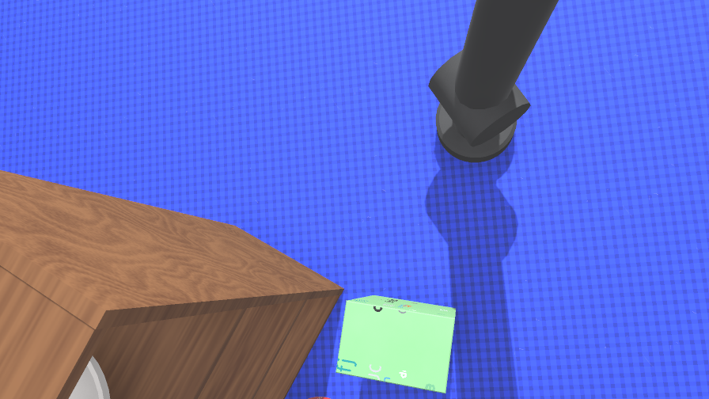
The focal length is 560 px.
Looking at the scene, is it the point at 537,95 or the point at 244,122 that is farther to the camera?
the point at 244,122

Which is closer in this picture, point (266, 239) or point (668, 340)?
point (668, 340)

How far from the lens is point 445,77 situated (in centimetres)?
52.4

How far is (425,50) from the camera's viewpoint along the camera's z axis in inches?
26.59

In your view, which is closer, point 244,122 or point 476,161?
point 476,161

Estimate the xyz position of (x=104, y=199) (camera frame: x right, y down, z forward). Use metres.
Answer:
(-0.187, 0.000, 0.418)

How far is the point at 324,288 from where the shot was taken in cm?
57.0

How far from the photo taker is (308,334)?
2.117ft

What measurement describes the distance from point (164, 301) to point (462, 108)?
0.35 meters

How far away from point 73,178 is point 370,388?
1.552ft

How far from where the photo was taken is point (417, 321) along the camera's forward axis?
18.58 inches

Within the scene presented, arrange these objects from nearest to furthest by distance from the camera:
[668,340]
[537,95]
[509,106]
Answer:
[509,106] → [668,340] → [537,95]

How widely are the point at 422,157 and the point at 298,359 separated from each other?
0.28 m

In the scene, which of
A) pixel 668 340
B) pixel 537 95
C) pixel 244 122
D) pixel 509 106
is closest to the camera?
pixel 509 106

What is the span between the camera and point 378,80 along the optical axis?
2.234 ft

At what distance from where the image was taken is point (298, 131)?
691 millimetres

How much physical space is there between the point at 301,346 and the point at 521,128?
0.36 meters

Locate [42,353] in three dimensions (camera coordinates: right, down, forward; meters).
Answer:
(-0.120, 0.059, 0.214)

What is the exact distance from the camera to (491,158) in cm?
63.6

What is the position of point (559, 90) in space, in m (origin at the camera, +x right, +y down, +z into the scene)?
(0.235, -0.125, 0.640)

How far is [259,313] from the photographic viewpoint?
506 mm

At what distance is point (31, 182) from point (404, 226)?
0.40 metres

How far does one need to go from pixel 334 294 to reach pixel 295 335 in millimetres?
78
